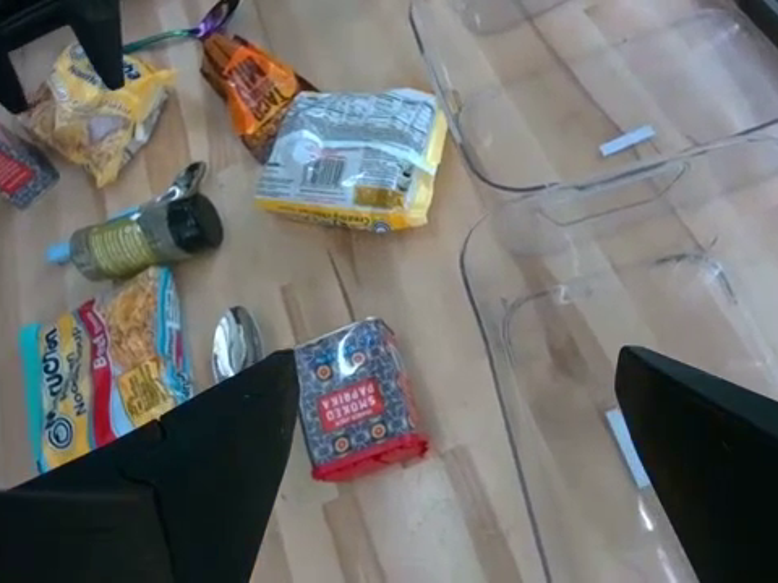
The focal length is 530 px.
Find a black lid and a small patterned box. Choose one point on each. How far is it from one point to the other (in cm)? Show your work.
Black lid: pixel (193, 221), depth ≈ 38.9 cm
Small patterned box: pixel (360, 421), depth ≈ 30.0 cm
Gap in the image plane ≈ 18.3 cm
Depth gap = 38.9 - 30.0 = 8.9 cm
Distance = sqrt(gap in the image plane^2 + depth gap^2) = sqrt(18.3^2 + 8.9^2) = 20.3 cm
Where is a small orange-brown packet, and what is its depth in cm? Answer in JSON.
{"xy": [248, 75], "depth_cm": 45.1}
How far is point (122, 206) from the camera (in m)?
0.455
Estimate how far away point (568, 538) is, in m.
0.296
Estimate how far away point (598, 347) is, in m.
0.330
